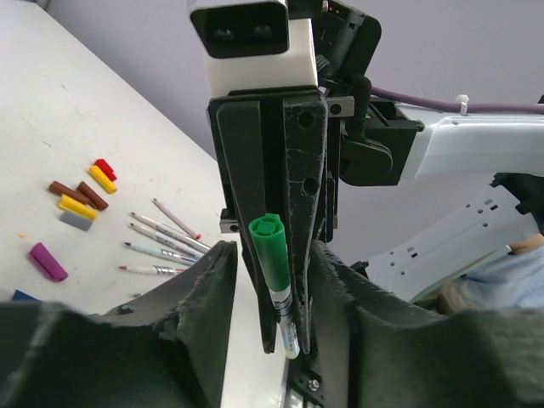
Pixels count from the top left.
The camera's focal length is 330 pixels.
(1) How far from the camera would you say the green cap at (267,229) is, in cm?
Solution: 11.7
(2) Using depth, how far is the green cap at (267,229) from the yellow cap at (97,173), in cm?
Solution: 38.3
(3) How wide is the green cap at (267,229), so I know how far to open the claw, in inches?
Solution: 0.4
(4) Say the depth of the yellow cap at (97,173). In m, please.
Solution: 0.425
